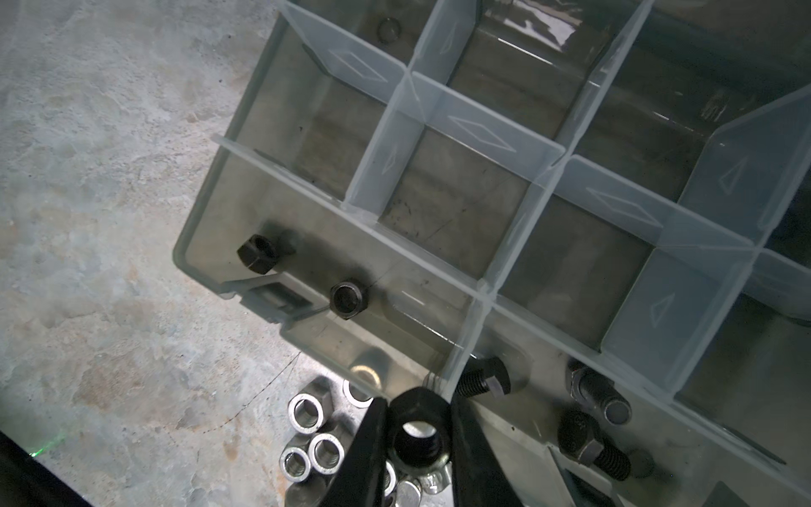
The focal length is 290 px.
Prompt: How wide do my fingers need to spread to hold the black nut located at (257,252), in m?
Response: 0.022

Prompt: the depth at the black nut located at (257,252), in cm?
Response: 16.8

